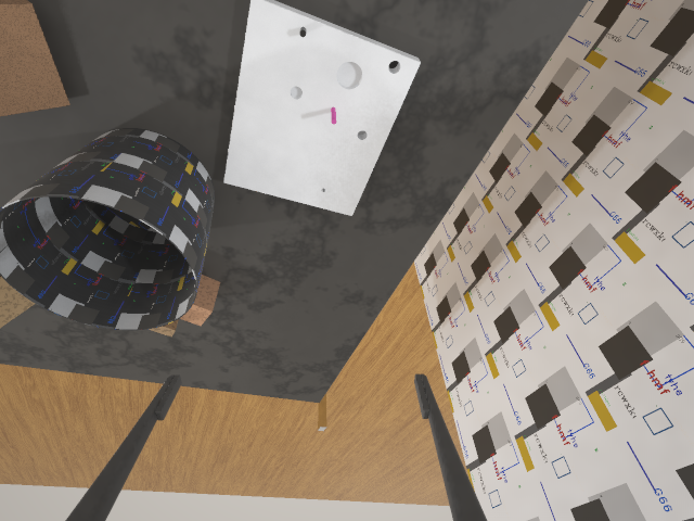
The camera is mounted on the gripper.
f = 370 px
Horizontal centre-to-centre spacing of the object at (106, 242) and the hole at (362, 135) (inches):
9.0
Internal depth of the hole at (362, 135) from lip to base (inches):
0.4
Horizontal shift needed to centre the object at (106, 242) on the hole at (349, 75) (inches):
9.3
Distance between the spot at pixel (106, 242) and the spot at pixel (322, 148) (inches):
9.9
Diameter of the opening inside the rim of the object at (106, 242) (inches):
5.9
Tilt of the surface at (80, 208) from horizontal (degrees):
84
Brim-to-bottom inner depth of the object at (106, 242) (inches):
5.1
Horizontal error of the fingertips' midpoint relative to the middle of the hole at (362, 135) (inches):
1.9
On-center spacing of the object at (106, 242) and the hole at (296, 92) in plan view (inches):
7.5
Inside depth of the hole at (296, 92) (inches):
0.2
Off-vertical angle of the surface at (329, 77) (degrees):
90
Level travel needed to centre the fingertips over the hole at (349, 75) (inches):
2.3
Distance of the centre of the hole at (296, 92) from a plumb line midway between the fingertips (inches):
1.3
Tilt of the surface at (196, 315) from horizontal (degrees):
0
